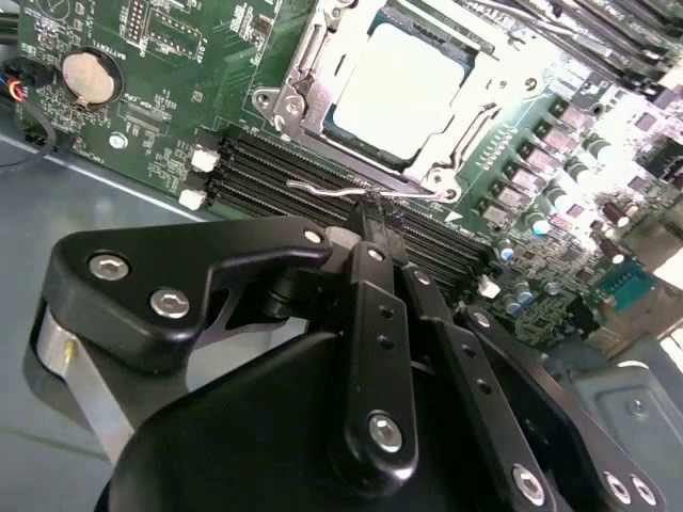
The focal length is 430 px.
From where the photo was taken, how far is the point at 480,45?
0.160 m

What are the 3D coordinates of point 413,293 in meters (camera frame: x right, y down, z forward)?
(0.020, 0.011, 0.113)

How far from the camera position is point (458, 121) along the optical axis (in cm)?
17.3

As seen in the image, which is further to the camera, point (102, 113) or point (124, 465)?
point (102, 113)

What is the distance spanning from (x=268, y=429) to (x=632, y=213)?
0.206 meters

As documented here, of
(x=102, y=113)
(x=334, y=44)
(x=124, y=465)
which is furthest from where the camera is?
(x=102, y=113)

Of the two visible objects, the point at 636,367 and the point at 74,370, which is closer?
the point at 74,370

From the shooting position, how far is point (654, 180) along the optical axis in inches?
7.53

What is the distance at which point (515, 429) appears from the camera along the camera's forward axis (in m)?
0.075

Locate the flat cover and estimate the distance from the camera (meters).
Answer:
(493, 75), 0.164 meters

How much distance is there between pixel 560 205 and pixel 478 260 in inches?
1.82

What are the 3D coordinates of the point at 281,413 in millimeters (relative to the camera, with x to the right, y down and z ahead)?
(-9, 25, 66)

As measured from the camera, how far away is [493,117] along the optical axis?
173 mm

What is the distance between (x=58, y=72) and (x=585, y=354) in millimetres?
287

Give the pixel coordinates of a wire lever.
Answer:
(330, 192)

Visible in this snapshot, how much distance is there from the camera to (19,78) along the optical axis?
0.159 meters

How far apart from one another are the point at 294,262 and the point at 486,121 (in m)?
0.115

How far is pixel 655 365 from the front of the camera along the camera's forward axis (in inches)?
7.71

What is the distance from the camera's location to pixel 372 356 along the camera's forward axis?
0.251ft
